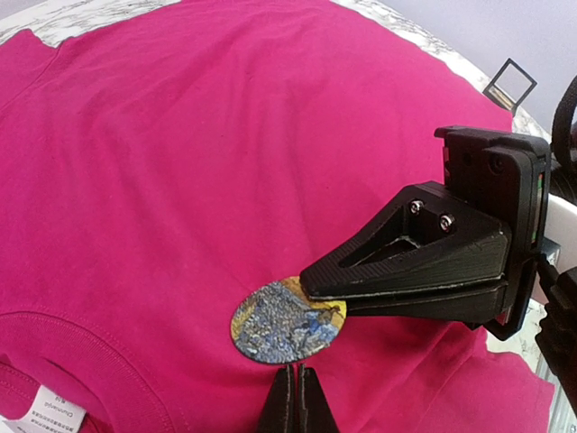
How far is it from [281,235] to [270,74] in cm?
15.9

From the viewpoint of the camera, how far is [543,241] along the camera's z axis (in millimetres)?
102

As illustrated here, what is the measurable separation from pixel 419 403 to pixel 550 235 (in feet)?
0.35

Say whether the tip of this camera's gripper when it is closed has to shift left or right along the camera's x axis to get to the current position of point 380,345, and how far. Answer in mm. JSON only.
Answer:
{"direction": "right", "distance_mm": 44}

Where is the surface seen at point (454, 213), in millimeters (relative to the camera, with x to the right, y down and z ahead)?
(65, -4, 111)

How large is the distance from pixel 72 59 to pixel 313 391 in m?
0.31

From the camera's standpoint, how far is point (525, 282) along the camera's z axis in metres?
0.11

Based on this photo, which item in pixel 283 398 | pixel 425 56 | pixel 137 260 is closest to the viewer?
pixel 283 398

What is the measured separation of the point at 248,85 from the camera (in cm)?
22.8

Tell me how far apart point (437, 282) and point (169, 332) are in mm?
114

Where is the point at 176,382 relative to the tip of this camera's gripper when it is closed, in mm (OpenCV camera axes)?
(-52, 16, 19)

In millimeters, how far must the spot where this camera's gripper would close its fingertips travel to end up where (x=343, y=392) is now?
49

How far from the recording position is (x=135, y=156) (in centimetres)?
16.5

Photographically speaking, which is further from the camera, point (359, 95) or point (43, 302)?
point (359, 95)

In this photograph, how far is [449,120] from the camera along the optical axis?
0.983 feet

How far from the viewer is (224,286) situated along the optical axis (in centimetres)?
14.1

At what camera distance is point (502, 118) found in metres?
0.38

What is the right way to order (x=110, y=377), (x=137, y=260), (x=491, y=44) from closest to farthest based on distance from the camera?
(x=110, y=377) < (x=137, y=260) < (x=491, y=44)

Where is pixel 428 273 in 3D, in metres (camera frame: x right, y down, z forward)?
(0.048, 0.018, 0.100)

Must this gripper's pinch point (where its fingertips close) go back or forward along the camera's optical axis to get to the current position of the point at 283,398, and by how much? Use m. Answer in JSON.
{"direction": "back", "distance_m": 0.021}

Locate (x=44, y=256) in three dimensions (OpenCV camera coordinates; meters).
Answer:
(-0.128, 0.017, 0.119)

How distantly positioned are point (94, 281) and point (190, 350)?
58 millimetres

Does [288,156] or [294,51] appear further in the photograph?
[294,51]

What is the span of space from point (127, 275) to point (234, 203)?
7.0 centimetres

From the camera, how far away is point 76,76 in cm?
18.7

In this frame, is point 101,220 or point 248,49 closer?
point 101,220

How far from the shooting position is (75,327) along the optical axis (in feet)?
0.36
